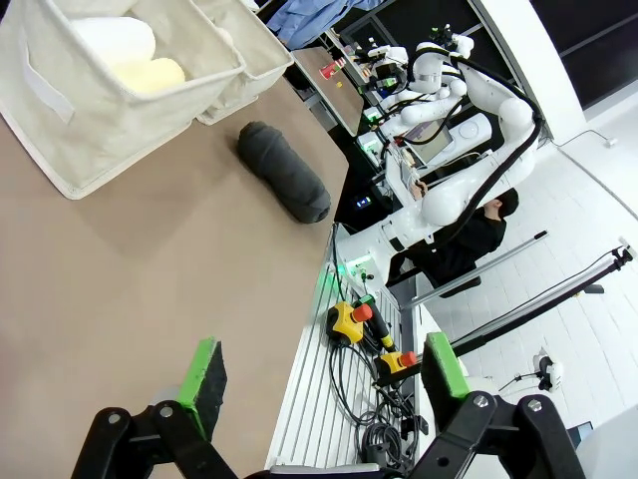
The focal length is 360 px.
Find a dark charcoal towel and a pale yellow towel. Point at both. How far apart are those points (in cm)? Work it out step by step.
Dark charcoal towel: at (281, 173), depth: about 60.2 cm
Pale yellow towel: at (153, 75), depth: about 37.8 cm
Gap in the image plane: about 16.5 cm
Depth gap = 60.2 - 37.8 = 22.4 cm
Total distance = sqrt(gap in the image plane^2 + depth gap^2) = sqrt(16.5^2 + 22.4^2) = 27.8 cm
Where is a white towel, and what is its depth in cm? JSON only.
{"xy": [113, 38], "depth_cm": 34.5}
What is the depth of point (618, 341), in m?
1.574
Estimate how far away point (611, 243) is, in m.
2.076
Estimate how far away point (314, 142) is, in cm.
95.8
